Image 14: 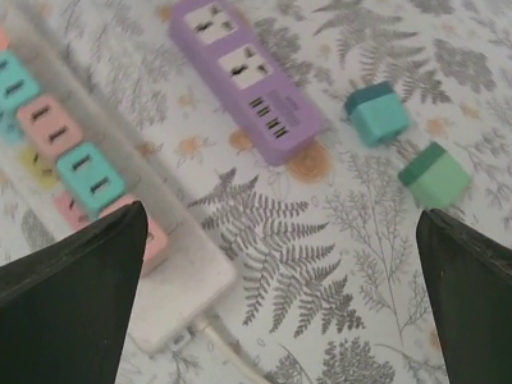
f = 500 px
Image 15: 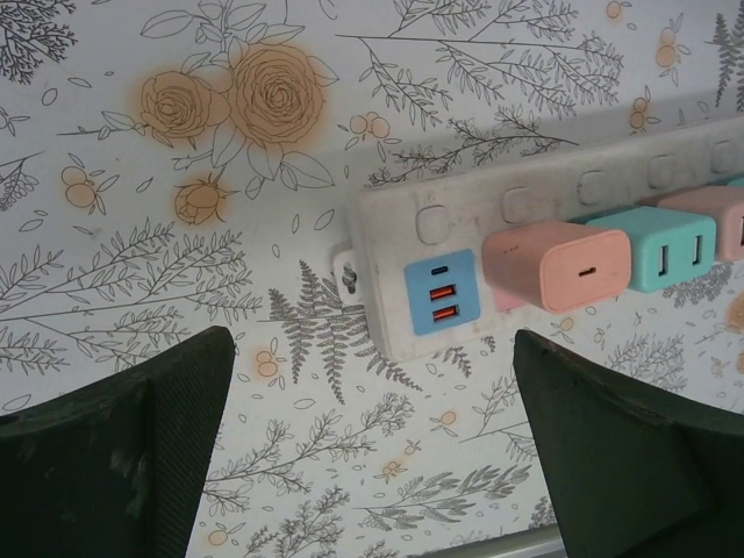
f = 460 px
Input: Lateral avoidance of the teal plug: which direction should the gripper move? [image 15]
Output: left
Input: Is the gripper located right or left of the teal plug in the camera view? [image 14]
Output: left
